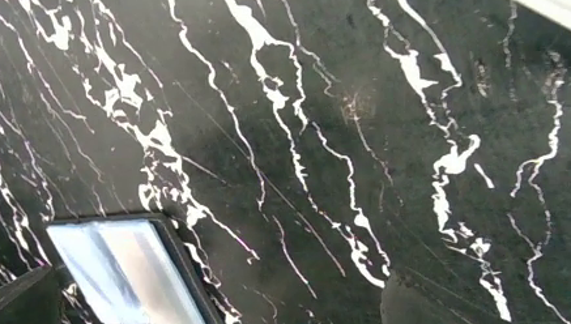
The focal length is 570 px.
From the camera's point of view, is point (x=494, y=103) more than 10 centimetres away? yep
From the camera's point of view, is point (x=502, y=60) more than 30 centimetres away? nope
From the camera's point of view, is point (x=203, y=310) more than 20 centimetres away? yep
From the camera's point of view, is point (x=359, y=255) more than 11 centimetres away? yep
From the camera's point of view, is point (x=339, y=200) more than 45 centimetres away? nope
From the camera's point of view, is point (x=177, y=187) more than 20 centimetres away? yep
